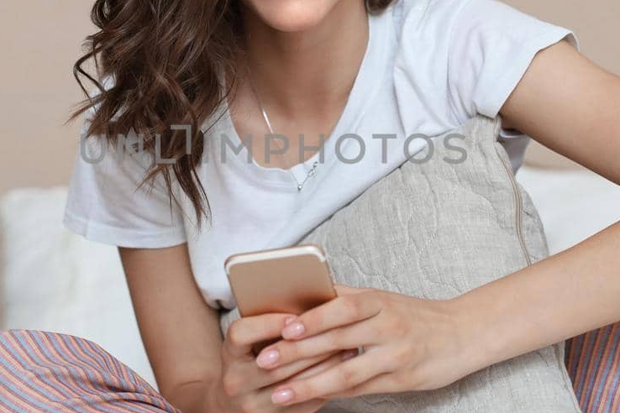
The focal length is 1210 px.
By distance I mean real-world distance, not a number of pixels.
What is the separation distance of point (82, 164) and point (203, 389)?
0.99ft

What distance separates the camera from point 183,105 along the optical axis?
1.29m

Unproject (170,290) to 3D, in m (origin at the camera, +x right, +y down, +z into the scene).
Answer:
(-0.16, 0.09, 1.35)

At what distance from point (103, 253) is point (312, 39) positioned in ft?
2.76

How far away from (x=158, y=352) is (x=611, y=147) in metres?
0.53

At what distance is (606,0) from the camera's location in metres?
2.35

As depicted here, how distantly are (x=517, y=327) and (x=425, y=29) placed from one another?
41 cm

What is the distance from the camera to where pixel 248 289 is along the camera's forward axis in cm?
94

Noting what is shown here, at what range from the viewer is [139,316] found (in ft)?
4.49

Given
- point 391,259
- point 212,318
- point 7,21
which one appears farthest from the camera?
point 7,21

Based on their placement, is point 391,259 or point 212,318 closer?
point 391,259

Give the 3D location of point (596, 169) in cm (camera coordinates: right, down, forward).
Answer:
(28, -4, 119)

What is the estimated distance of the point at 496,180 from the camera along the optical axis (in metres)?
1.14

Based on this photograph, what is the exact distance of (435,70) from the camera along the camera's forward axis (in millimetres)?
1275

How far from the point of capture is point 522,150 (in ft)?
4.47

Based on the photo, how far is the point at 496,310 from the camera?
103 cm

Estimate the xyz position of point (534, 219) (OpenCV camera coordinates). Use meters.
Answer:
(0.22, 0.01, 1.20)

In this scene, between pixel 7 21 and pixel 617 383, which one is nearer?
pixel 617 383

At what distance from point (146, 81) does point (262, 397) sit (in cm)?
41

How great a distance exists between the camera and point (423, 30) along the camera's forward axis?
4.31 feet

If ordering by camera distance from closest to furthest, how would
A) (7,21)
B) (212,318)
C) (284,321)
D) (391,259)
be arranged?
(284,321) → (391,259) → (212,318) → (7,21)

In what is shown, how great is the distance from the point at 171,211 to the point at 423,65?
0.32m
